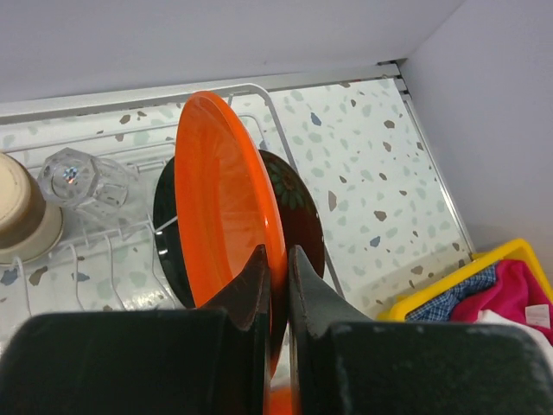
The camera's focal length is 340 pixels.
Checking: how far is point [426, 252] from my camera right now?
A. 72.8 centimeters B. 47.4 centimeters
B. 47.4 centimeters
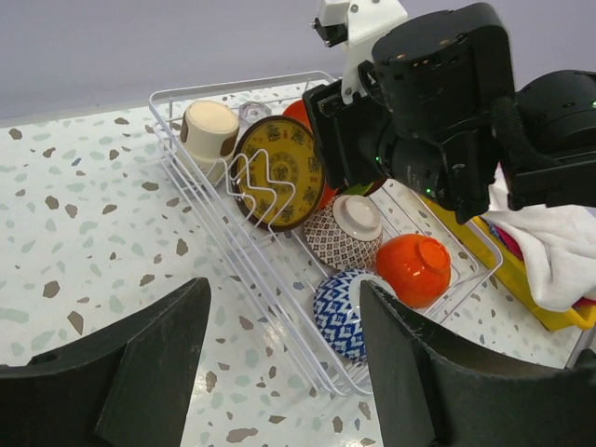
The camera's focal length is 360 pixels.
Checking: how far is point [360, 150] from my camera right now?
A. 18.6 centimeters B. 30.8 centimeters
B. 30.8 centimeters
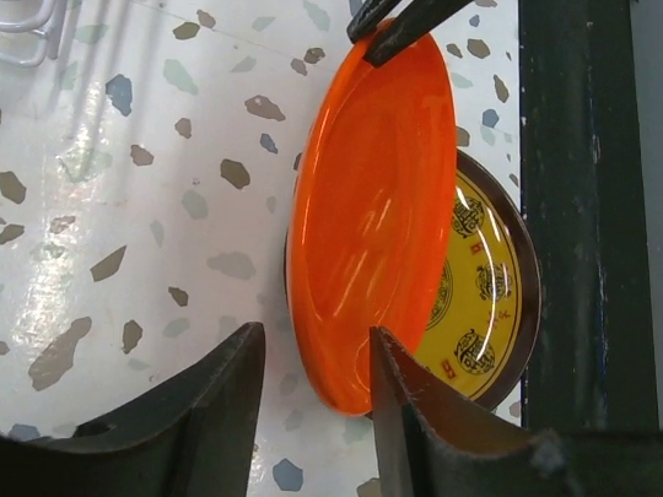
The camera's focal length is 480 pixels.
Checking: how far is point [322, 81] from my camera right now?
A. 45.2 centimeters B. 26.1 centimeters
B. 26.1 centimeters
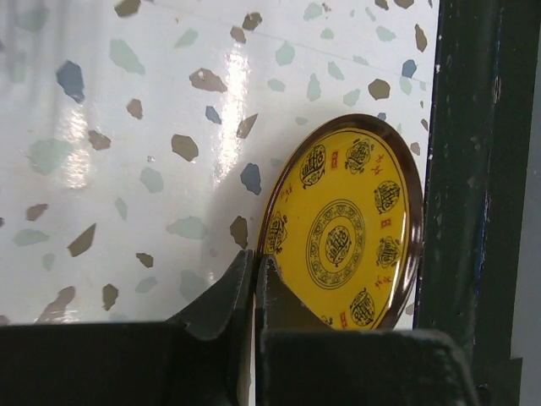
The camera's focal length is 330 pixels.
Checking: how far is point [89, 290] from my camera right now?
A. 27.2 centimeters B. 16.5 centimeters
B. 16.5 centimeters
